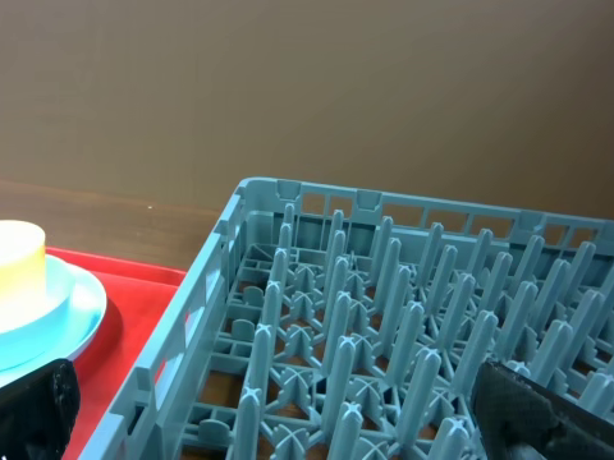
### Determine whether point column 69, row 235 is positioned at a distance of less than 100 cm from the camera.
Yes.

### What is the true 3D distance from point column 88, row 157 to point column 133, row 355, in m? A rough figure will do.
0.40

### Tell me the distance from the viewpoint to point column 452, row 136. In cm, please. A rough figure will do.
56

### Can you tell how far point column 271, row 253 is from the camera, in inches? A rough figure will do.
19

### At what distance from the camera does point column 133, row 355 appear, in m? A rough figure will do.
0.34

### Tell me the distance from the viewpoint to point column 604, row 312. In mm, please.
426

